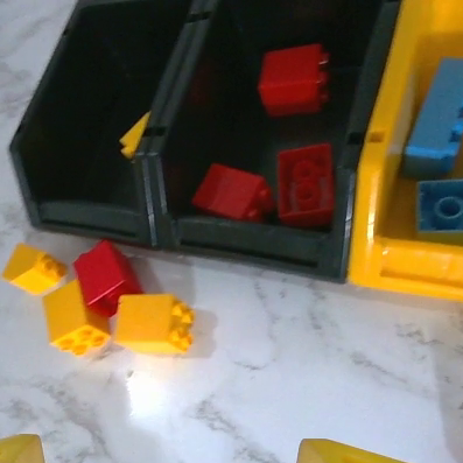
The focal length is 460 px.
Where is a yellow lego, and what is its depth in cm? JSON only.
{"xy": [153, 323], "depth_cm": 28.7}
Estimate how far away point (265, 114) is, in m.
0.340
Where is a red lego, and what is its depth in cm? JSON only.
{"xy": [293, 82], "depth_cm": 30.5}
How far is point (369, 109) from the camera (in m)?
0.225
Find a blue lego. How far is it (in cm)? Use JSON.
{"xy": [433, 145], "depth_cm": 25.0}
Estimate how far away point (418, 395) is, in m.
0.242
